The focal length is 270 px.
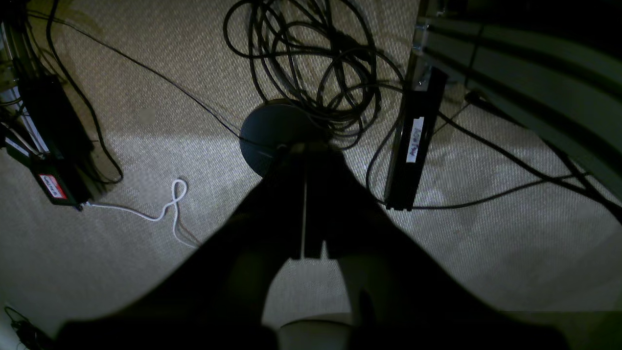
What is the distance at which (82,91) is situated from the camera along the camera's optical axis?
0.319 meters

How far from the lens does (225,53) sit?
0.892ft

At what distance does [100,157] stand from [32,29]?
15.5 cm

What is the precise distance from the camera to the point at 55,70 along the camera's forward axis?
0.312 metres

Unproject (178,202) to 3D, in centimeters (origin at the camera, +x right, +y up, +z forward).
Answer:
(-19.1, -4.0, 38.9)

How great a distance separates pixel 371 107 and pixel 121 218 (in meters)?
0.393

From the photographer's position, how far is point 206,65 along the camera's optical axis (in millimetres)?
281

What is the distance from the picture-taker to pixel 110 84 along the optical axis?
308mm

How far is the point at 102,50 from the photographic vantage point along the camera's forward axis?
0.950 feet

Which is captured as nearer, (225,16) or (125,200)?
(225,16)

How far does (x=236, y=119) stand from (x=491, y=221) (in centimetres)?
33.6

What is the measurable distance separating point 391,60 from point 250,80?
14.5 centimetres

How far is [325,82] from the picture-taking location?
0.911 ft

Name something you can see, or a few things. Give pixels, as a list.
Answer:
- black bar (414, 146)

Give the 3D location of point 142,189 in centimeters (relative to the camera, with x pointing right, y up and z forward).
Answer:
(-24.2, -2.1, 38.6)

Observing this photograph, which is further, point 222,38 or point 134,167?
point 134,167

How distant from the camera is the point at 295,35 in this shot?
25.9 centimetres
